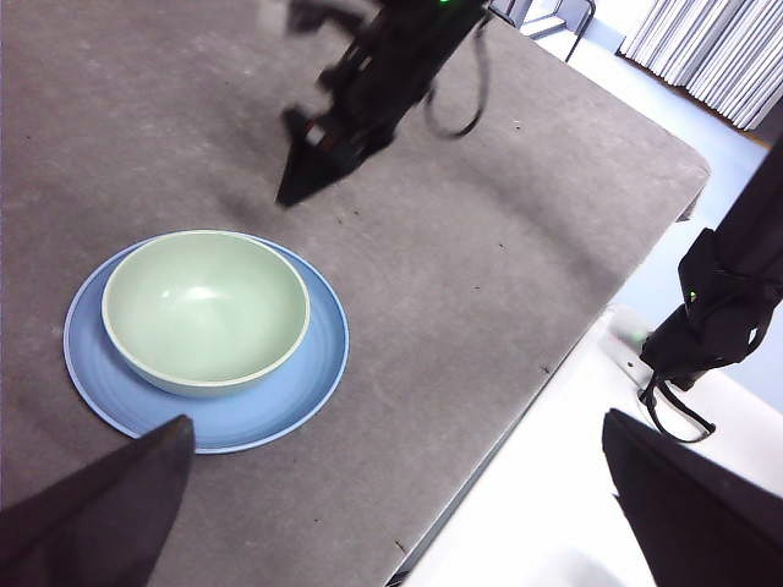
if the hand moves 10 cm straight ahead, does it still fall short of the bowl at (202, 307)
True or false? true
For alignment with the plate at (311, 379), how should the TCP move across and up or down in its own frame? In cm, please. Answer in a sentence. It's 7.1 cm left and 14.4 cm down in the gripper's frame.
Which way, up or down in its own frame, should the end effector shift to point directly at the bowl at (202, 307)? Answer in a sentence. In gripper coordinates, the vertical direction toward the bowl at (202, 307) is down.
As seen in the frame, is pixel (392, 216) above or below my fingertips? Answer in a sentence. Pixel (392, 216) appears above the fingertips in the frame.
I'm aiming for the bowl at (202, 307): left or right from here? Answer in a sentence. The answer is left.
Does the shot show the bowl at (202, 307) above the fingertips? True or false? True.
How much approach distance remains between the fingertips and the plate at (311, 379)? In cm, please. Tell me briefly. About 27.9 cm along the axis.
